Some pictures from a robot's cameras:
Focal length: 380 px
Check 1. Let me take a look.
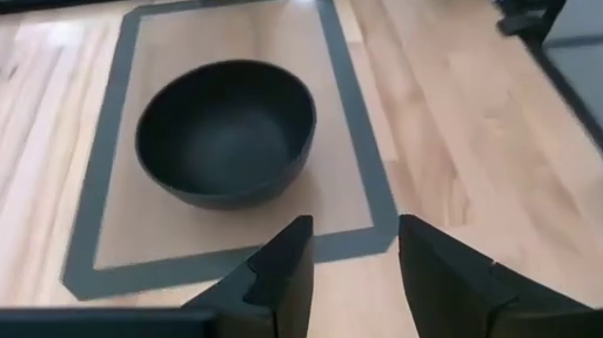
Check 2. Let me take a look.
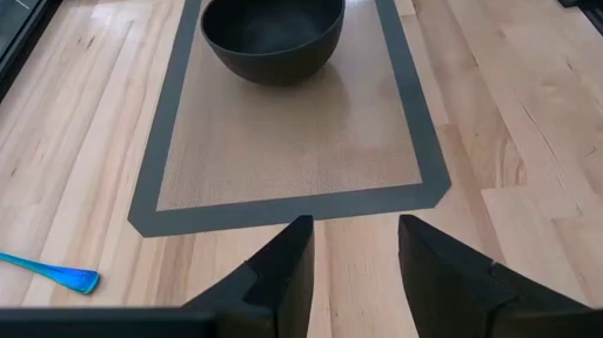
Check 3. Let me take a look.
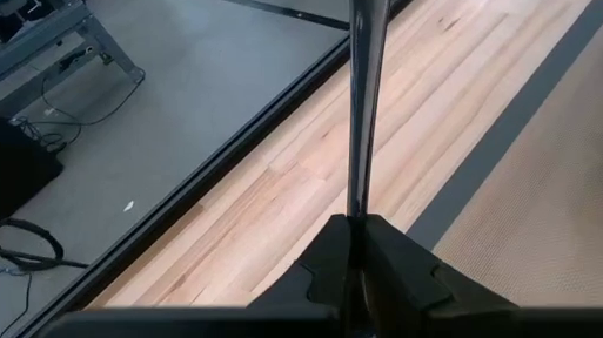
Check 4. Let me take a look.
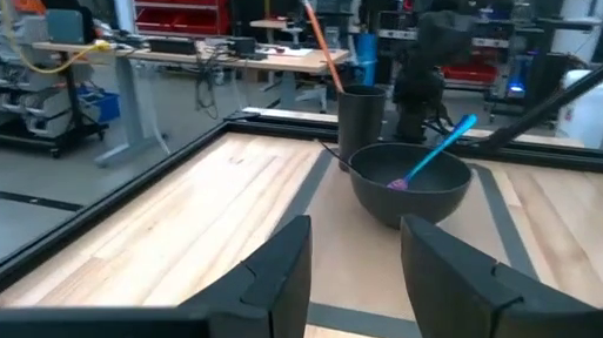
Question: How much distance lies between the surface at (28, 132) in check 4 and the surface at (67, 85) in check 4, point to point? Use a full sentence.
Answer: The actual distance between the surface at (28, 132) in check 4 and the surface at (67, 85) in check 4 is close to 18.9 in.

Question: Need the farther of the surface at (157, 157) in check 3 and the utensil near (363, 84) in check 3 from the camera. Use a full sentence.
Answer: Between the surface at (157, 157) in check 3 and the utensil near (363, 84) in check 3, the one lying at greater depth is the surface at (157, 157) in check 3.

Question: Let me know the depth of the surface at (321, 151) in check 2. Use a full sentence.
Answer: The surface at (321, 151) in check 2 is at a depth of 14.6 in.

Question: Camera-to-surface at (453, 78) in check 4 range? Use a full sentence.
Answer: The range from the camera to the surface at (453, 78) in check 4 is 183.6 in.

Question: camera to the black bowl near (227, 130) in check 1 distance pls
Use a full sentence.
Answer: The distance between the lens and the black bowl near (227, 130) in check 1 is 14.6 in.

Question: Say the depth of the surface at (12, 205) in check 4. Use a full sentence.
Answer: Along the camera's viewing axis, the surface at (12, 205) in check 4 is 90.1 in out.

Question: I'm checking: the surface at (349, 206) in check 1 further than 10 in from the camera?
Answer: yes

